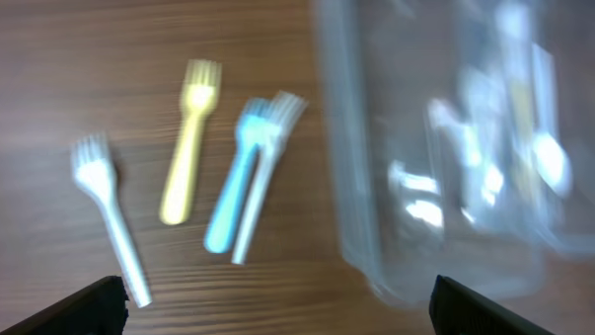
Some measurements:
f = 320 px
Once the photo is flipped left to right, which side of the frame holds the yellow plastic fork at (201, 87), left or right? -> Right.
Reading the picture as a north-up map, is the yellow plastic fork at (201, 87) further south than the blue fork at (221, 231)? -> No.
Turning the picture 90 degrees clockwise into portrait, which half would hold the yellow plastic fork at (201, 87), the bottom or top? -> Top.
